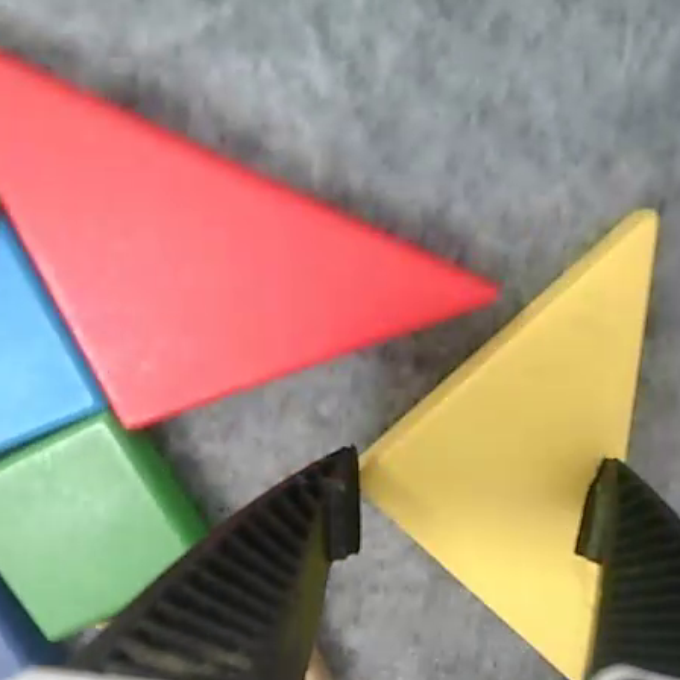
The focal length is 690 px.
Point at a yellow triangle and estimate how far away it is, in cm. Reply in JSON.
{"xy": [484, 471], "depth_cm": 12.4}
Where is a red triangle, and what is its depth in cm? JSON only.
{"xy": [205, 281], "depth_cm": 11.2}
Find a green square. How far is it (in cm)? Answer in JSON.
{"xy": [84, 513], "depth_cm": 12.3}
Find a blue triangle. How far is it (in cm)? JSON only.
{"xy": [23, 384], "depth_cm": 11.6}
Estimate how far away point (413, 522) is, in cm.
12.7
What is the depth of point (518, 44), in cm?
11.0
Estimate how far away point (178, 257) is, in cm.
11.0
